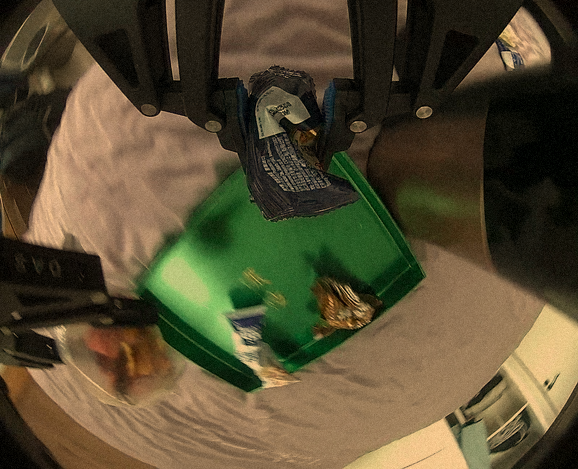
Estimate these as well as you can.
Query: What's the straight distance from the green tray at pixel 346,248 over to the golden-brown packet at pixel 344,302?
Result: about 6.0 cm
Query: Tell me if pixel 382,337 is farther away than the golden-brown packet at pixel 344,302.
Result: yes
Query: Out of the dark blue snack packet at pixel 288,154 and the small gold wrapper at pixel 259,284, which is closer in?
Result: the dark blue snack packet
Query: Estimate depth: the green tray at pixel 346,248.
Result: about 24.0 cm
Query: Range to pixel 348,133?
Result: about 8.1 cm
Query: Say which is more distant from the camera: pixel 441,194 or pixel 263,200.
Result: pixel 441,194
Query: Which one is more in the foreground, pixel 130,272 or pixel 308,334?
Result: pixel 130,272
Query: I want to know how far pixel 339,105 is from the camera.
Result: about 6.7 cm
